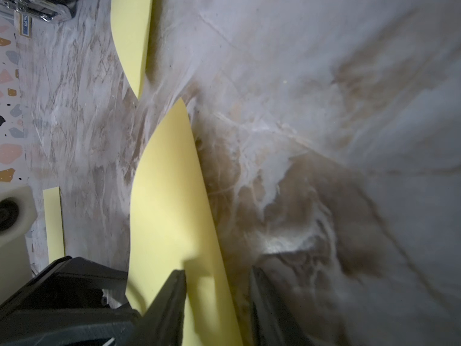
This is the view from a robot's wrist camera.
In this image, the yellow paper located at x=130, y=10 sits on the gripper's left.
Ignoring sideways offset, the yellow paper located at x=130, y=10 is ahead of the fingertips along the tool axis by 0.103 metres.
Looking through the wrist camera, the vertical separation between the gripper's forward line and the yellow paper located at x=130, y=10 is 0.113 metres up.
